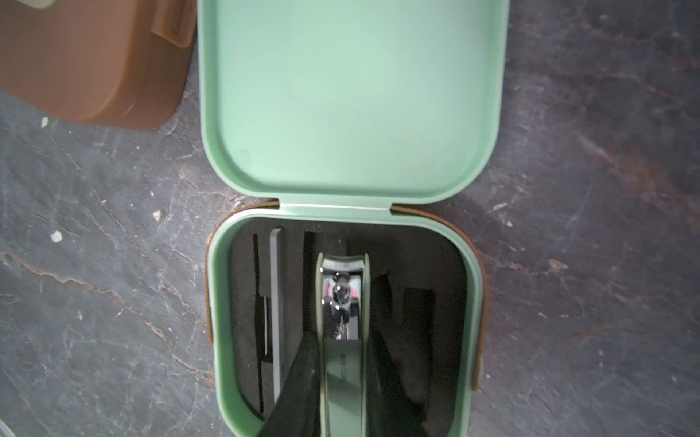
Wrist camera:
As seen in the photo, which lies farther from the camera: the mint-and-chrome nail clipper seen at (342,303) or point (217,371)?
Point (217,371).
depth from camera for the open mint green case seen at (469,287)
10.2 cm.
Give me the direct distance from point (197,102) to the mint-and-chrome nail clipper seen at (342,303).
10.6 cm.
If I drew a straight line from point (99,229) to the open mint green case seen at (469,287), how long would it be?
19.1 cm.
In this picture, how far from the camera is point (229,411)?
12.1 cm.
